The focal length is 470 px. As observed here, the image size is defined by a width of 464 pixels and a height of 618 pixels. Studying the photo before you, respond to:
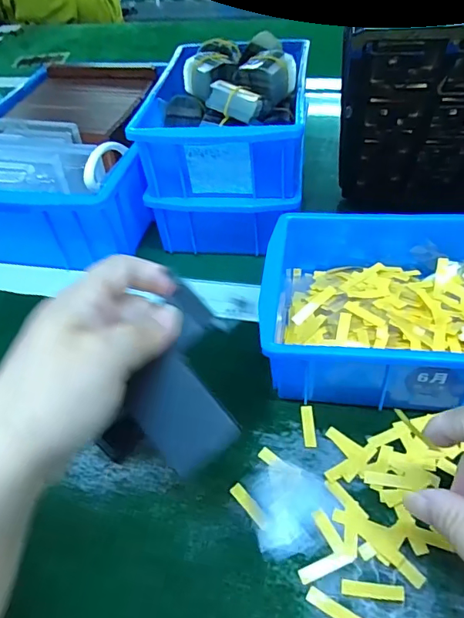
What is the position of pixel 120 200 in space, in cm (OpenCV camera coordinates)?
(-9.4, -9.1, 39.7)

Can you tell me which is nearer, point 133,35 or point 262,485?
point 262,485

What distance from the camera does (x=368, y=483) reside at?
27.2cm

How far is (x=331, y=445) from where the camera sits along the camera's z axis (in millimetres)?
292

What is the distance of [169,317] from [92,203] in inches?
7.02

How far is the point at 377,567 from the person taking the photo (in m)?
0.241

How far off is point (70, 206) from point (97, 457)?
19.4 cm

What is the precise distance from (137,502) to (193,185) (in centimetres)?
24.0

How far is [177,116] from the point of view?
1.314 ft

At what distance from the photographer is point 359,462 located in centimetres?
28.1

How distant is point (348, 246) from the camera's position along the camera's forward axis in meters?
0.376

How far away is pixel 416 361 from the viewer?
0.271 m

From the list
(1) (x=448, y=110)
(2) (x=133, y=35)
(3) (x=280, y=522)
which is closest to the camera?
(3) (x=280, y=522)

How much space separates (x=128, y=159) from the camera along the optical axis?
400mm

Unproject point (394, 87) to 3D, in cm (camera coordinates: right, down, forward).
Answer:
(10.5, -14.3, 30.4)

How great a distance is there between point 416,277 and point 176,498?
0.238 metres

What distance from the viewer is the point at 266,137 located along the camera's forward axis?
34.5cm

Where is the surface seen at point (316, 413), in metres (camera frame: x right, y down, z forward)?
(0.055, 0.068, 0.308)

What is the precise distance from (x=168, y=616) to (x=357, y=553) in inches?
3.99

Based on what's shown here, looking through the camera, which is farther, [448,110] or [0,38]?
[0,38]

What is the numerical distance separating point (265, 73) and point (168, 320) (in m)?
0.249

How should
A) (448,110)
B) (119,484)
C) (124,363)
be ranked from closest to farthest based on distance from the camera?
(124,363), (119,484), (448,110)

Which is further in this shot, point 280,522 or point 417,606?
point 280,522
